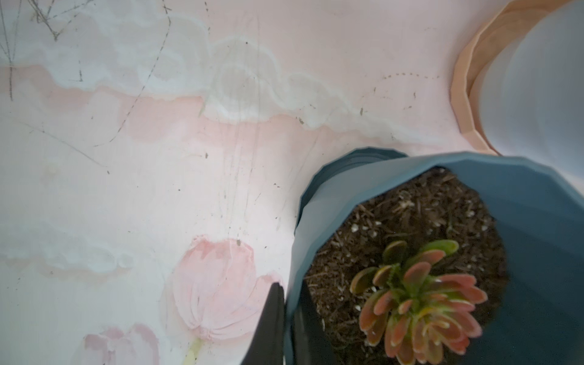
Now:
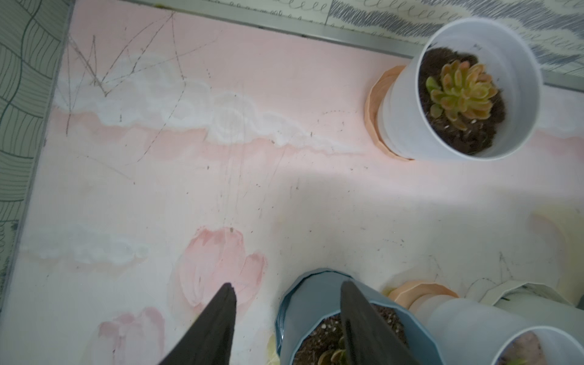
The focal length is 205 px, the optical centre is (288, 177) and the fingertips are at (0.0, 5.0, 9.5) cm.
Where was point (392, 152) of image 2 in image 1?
[492, 148]
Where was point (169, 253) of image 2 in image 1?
[159, 265]
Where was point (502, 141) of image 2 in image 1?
out of view
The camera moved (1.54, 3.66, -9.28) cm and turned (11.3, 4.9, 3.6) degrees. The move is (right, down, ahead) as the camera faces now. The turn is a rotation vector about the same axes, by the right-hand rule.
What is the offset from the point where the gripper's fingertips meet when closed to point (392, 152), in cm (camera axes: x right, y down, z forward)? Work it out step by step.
Same point in image 1: (492, 148)
Lens distortion: small
With the camera's turn undone = (492, 148) rotated by (-11.3, -4.9, -3.6) degrees = (457, 178)
Disparity in x = 457 - 392 = 65 px
Pixels from centre = 457 - 288 = 169 px
Depth = (focal length × move right - pixels from centre × move ahead) / disparity = (205 × 1.54 - 169 × (-9.28)) / 65 = (315.7 - (-1568.32)) / 65 = 1884.02 / 65 = 29.0 cm
Right of the camera ≈ 14.7 cm
Down from the camera ≈ -3.4 cm
From the fingertips = (right, down, depth) - fingertips = (14.7, -3.4, 29.0) - (0.0, 5.0, 9.5) = (14.7, -8.4, 19.5) cm
Between the fingers? no
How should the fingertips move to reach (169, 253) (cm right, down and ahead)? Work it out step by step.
Same point in image 1: (159, 265)
Lens distortion: small
With the camera's turn undone = (159, 265) rotated by (-11.3, -4.9, -3.6) degrees = (123, 337)
Disparity in y = 337 - 253 = 84 px
Pixels from centre = 337 - 177 = 160 px
Depth = (focal length × move down - pixels from centre × move ahead) / disparity = (205 × 3.66 - 160 × (-9.28)) / 84 = (750.3 - (-1484.8)) / 84 = 2235.1 / 84 = 26.6 cm
Right of the camera ≈ -15.4 cm
Down from the camera ≈ 9.2 cm
From the fingertips = (right, down, depth) - fingertips = (-15.4, 9.2, 26.6) - (0.0, 5.0, 9.5) = (-15.4, 4.2, 17.1) cm
Between the fingers? no
